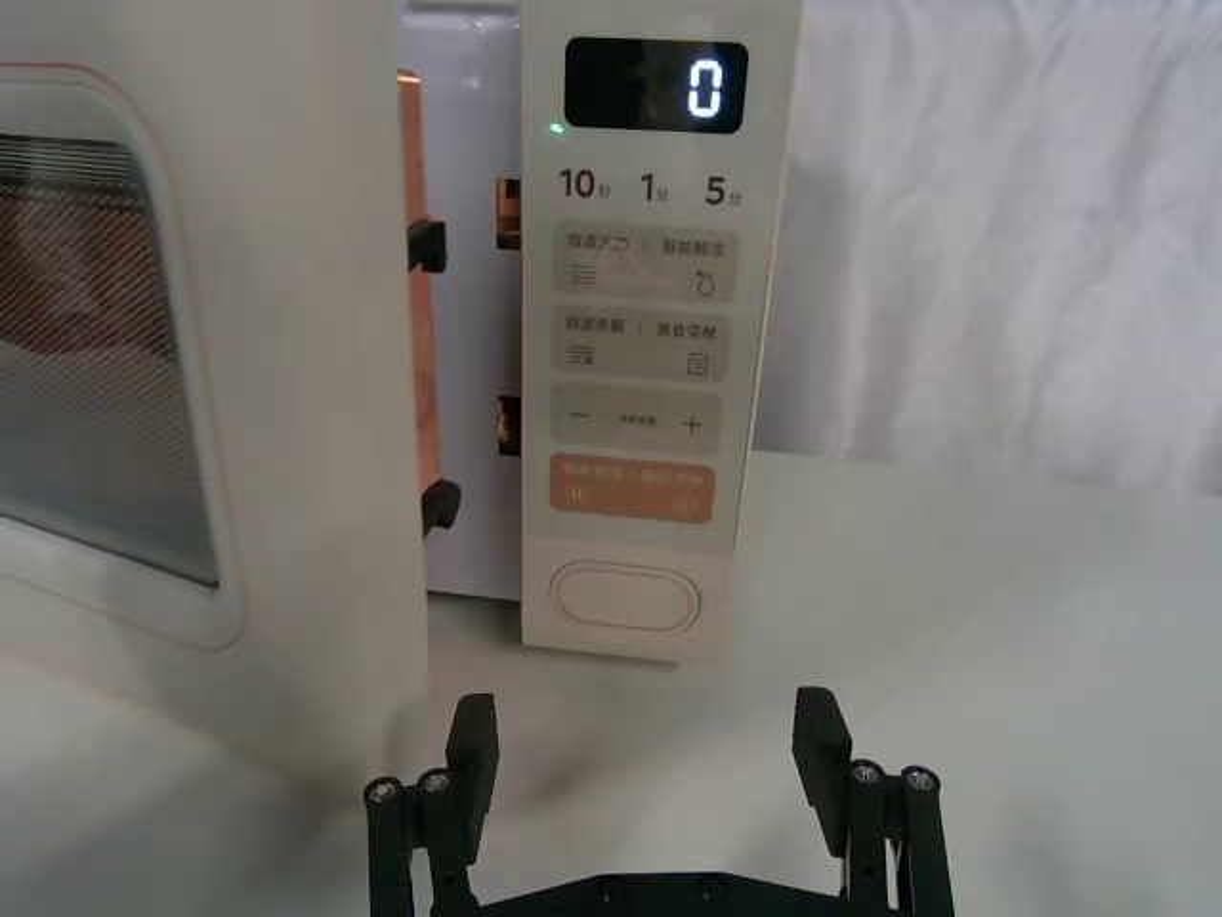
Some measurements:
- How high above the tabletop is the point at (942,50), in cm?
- 26.6 cm
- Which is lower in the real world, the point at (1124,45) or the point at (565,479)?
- The point at (565,479)
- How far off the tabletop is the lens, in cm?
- 20.8 cm
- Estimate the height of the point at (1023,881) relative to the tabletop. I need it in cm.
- 0.0 cm
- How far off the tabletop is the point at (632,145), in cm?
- 20.2 cm
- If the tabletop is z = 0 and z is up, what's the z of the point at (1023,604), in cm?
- 0.0 cm
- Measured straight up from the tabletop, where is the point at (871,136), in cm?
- 21.0 cm
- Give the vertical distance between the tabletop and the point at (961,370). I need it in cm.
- 4.9 cm
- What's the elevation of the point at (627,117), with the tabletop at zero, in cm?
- 21.0 cm
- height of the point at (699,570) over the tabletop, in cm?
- 5.8 cm
